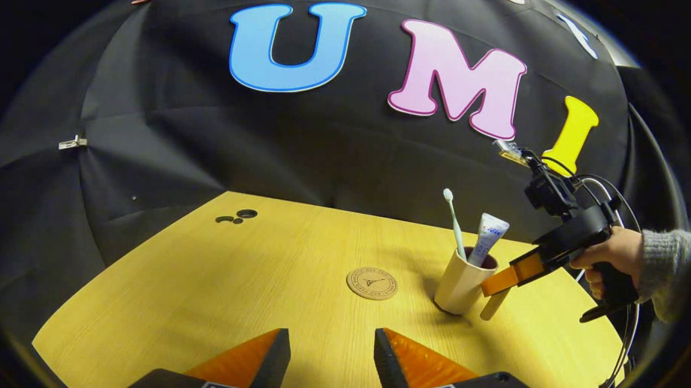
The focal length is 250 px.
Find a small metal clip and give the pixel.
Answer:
[70,143]

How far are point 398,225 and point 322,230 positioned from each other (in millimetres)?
217

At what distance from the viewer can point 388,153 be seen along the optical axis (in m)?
0.583

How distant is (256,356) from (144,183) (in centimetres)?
74.7

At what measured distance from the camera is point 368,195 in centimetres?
64.6

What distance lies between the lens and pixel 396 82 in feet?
1.600

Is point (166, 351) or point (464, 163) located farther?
point (464, 163)

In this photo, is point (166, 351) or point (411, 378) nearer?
point (411, 378)

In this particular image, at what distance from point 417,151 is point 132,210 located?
85.5 centimetres

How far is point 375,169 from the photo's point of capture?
2.002 ft

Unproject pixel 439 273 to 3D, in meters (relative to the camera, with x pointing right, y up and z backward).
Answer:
(0.196, -0.179, -0.440)

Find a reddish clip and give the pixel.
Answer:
(143, 0)

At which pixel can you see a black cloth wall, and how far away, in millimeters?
[217, 138], 576 millimeters

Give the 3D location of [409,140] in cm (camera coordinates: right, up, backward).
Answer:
(15.5, 15.0, -55.9)

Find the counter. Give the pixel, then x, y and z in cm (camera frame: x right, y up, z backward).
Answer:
[217, 288], at (-19.4, -15.6, -29.8)

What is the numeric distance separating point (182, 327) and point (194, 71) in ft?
2.180

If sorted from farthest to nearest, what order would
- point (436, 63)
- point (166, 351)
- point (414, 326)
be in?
1. point (436, 63)
2. point (414, 326)
3. point (166, 351)

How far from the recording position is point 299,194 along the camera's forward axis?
661 mm

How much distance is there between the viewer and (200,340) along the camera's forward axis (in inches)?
7.83

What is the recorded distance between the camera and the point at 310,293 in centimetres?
33.1

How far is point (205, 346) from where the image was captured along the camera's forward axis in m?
0.192
